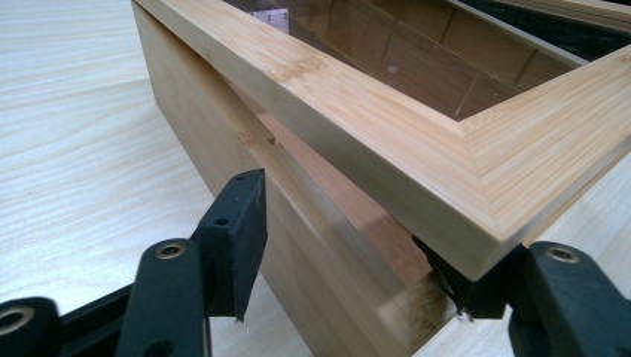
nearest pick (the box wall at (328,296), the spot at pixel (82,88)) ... the box wall at (328,296)
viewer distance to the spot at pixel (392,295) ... 77 mm
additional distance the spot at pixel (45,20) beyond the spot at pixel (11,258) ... 157 mm
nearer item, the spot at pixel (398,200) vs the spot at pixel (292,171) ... the spot at pixel (398,200)
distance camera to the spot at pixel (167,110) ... 216 mm
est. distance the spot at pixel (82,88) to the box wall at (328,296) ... 258 mm
